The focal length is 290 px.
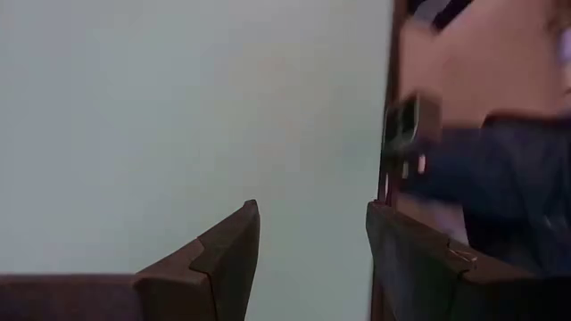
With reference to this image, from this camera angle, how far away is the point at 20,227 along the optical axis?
7.09 inches

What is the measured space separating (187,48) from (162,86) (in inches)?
1.74

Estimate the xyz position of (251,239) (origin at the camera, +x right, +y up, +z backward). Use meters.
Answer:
(-0.011, -0.023, -0.089)

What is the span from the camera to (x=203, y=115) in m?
0.24

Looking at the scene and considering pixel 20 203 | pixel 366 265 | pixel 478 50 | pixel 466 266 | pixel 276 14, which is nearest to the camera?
pixel 466 266

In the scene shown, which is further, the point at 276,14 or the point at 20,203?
the point at 276,14

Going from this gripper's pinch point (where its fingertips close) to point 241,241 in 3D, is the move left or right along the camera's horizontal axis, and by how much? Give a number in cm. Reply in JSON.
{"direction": "left", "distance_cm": 2.3}

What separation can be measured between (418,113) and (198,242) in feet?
0.70

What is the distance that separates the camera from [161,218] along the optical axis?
0.20m

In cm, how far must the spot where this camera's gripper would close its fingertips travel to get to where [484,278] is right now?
6.2

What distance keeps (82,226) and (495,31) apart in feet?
7.84

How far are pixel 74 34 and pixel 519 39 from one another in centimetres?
248.2

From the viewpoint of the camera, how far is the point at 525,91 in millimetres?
1749

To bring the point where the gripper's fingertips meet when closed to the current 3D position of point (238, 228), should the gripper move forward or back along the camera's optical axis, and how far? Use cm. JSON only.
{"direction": "back", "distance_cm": 2.8}

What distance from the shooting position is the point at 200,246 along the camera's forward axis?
70 mm

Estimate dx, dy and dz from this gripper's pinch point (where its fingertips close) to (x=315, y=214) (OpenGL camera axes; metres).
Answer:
(0.012, -0.022, -0.126)

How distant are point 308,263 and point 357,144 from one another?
0.12 meters

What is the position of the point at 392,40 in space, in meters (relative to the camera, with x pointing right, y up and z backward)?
(0.118, 0.139, -0.325)

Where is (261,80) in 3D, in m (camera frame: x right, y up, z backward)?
(-0.024, 0.075, -0.262)

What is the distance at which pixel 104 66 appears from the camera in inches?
8.91

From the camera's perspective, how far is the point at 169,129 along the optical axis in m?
0.23

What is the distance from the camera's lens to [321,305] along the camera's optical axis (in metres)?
0.21

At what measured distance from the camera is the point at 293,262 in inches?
8.62

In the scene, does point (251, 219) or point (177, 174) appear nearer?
point (251, 219)

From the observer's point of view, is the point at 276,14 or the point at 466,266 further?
the point at 276,14

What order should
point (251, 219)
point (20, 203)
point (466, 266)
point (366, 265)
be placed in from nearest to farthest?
point (466, 266) < point (251, 219) < point (20, 203) < point (366, 265)

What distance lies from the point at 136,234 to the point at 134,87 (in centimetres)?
11.5
